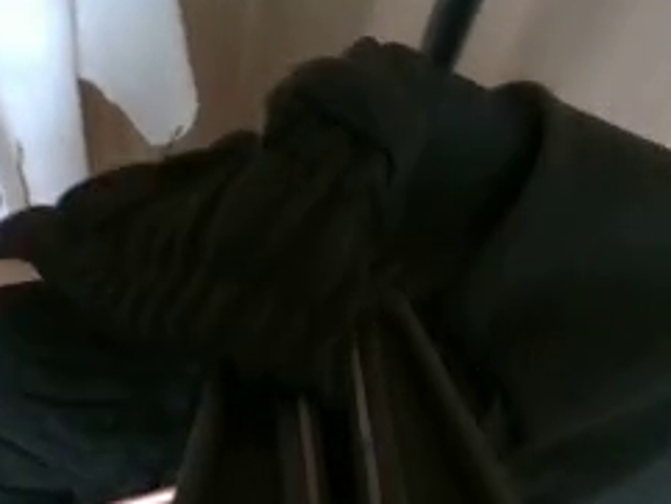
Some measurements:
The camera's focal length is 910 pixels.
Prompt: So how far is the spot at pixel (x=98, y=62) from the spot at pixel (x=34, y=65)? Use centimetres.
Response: 5.8 cm

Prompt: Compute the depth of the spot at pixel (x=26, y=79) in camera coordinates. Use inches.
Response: 23.6 in

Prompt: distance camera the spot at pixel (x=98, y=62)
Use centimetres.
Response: 64.5 cm

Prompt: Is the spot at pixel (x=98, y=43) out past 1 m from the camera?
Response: nope

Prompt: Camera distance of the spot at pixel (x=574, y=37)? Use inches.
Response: 27.3 in

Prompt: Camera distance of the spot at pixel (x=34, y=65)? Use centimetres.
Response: 59.7 cm

